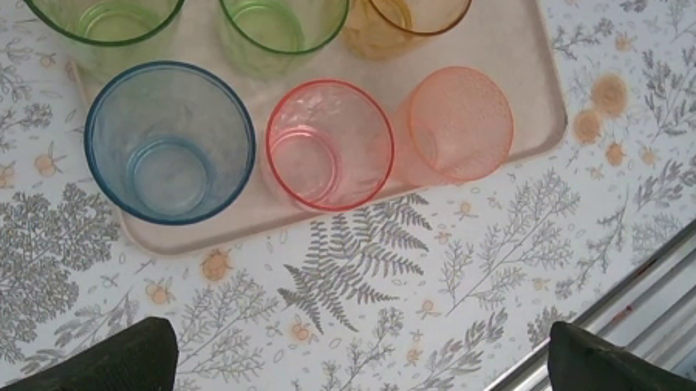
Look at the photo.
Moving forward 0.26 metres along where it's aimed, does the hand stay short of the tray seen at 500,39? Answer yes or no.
Yes.
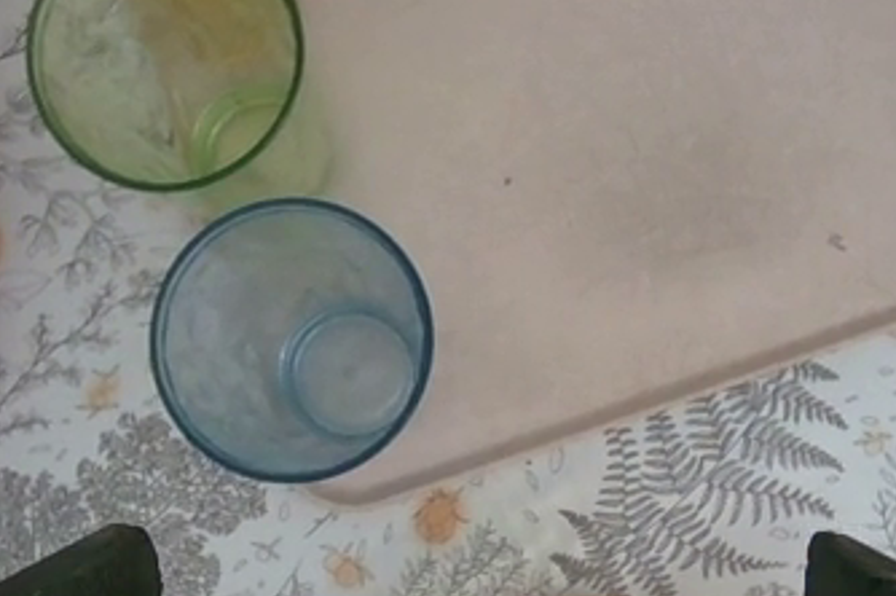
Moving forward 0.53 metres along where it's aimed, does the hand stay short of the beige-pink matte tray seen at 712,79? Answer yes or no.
No.
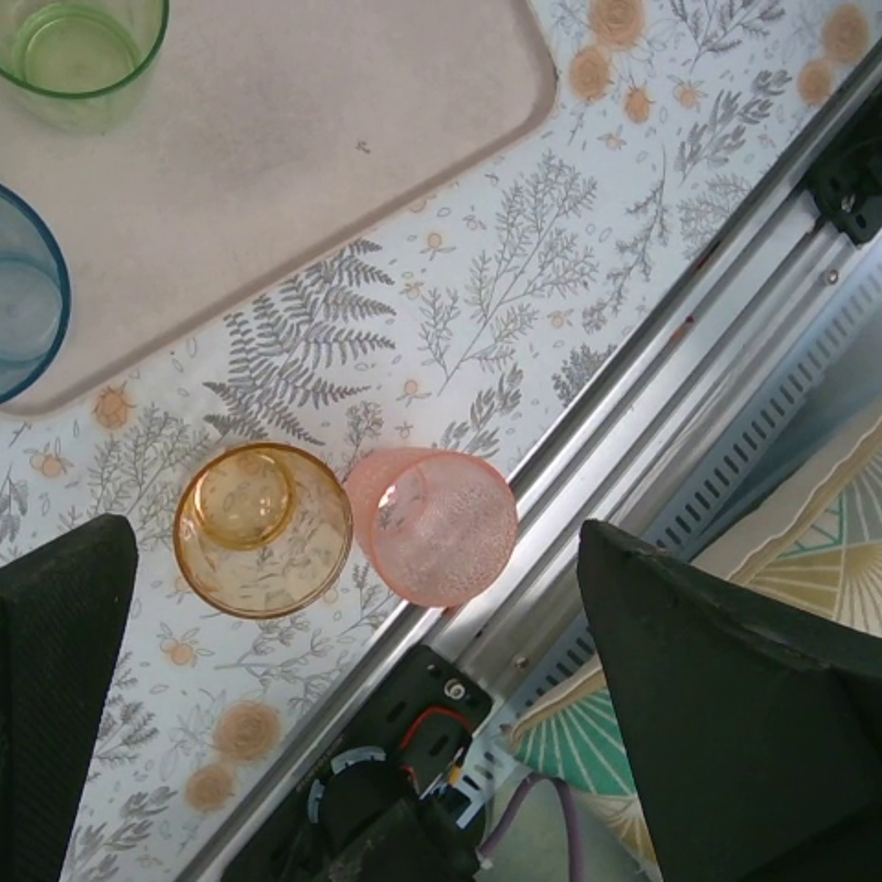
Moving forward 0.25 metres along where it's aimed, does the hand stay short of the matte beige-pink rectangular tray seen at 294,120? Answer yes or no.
Yes.
